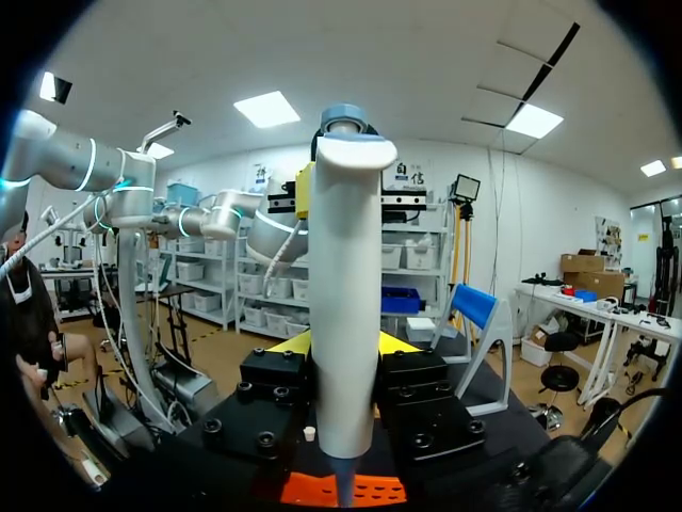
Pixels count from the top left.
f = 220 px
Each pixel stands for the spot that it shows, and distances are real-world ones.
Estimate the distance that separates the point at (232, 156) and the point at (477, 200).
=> 376 cm.
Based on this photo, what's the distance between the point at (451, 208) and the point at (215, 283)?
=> 337 cm.
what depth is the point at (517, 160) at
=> 237 cm.
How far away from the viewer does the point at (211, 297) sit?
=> 277 cm.
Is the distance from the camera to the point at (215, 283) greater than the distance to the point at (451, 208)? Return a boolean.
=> True
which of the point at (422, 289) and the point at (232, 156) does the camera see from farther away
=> The point at (232, 156).
